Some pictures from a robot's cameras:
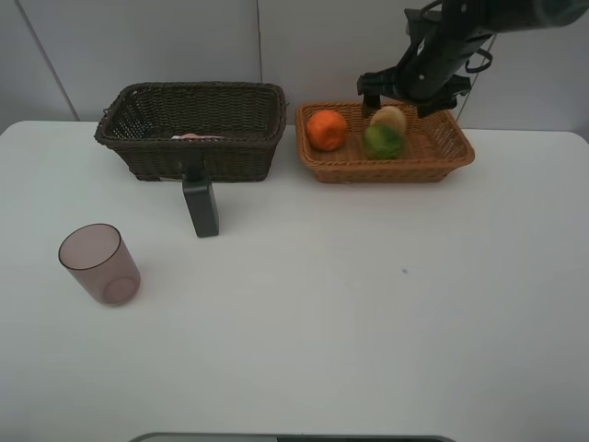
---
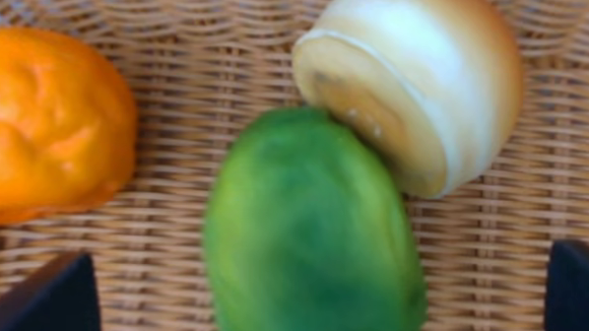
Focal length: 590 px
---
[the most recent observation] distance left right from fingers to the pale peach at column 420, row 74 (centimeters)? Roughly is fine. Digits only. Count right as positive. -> +3
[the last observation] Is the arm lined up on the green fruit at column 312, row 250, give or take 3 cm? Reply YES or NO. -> YES.
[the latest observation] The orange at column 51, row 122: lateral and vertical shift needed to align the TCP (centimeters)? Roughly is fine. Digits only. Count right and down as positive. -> -7, -1
